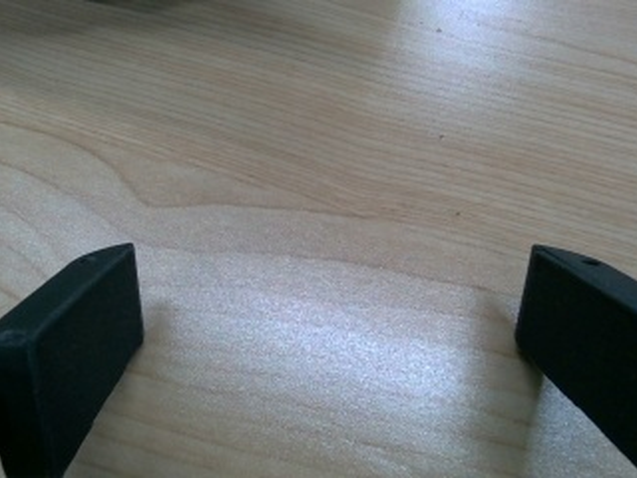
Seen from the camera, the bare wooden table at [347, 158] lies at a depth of 12 cm.
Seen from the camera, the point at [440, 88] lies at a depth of 14 cm.
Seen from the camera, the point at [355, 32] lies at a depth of 15 cm.
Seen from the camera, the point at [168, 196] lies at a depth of 12 cm.
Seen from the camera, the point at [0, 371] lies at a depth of 5 cm.
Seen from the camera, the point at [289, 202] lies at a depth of 12 cm.
